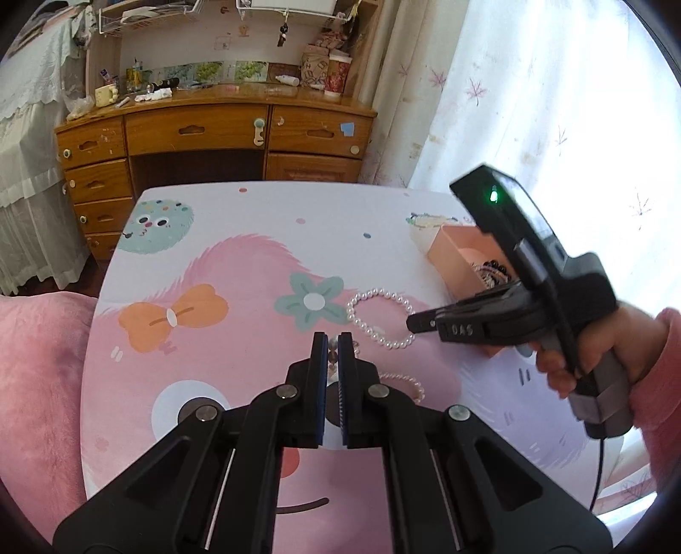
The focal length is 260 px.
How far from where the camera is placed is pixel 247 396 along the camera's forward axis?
0.178m

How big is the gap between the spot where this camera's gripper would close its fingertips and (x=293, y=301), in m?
0.128

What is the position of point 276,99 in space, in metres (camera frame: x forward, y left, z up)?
(0.688, 0.179, 0.526)

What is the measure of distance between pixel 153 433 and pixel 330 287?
0.726 feet

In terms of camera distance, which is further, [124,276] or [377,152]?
[377,152]

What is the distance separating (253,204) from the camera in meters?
0.355

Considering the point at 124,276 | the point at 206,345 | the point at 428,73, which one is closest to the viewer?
the point at 206,345

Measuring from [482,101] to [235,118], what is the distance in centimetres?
70.5

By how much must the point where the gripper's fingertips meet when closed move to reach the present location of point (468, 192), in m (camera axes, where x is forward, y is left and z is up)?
(0.004, -0.079, 0.079)

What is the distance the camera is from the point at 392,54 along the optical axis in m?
0.670

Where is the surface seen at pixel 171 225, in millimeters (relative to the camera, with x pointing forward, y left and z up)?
(291, 209, 54)

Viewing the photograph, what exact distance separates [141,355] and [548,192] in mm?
670

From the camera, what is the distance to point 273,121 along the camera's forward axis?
0.732 meters

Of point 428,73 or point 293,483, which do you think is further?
point 428,73

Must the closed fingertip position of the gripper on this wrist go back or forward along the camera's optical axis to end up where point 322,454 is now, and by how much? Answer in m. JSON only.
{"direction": "forward", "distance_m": 0.028}

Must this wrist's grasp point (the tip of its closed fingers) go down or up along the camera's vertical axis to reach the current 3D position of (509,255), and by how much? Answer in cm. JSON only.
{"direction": "up", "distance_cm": 4.1}

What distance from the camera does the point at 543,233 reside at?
0.111m

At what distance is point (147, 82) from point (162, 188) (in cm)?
114.6

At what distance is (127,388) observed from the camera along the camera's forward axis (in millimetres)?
149

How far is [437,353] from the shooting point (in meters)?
0.241

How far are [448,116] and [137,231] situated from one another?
637mm

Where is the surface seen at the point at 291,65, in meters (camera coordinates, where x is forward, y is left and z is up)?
(1.023, 0.211, 1.018)

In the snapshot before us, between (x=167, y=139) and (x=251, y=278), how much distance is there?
748mm

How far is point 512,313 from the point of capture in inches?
4.27

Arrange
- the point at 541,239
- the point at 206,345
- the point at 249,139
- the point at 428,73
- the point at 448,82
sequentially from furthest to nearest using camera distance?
the point at 249,139 > the point at 428,73 > the point at 448,82 > the point at 206,345 > the point at 541,239

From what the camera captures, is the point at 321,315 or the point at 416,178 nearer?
the point at 321,315

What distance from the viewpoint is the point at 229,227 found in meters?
0.311
